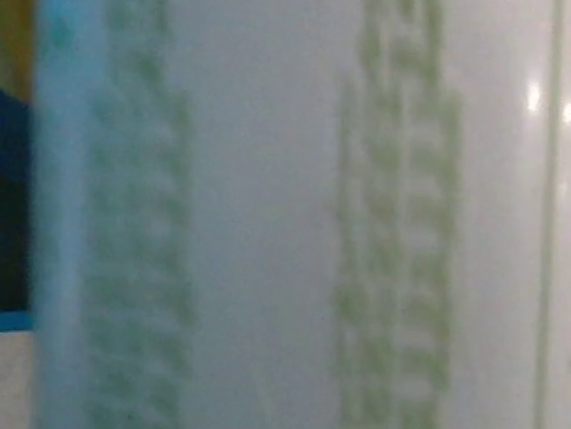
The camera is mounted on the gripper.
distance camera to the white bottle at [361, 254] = 2 in
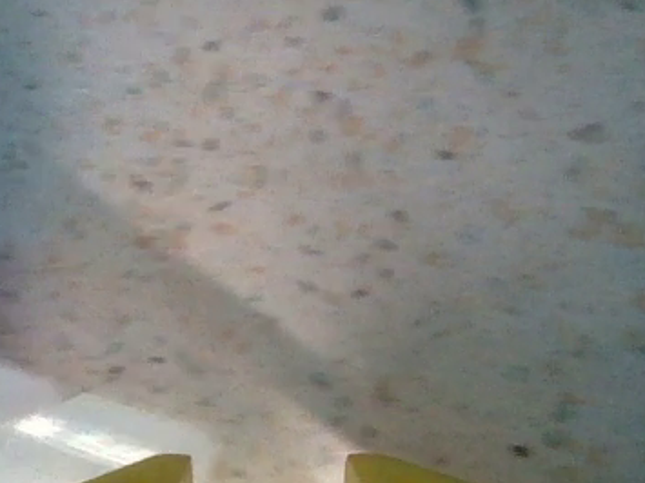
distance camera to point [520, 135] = 4 in
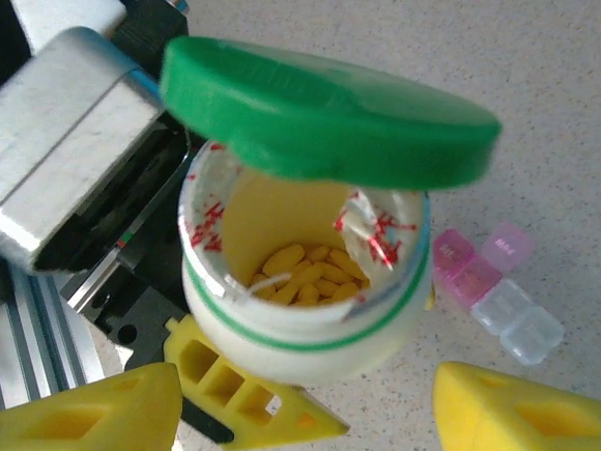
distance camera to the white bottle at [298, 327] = 2 in
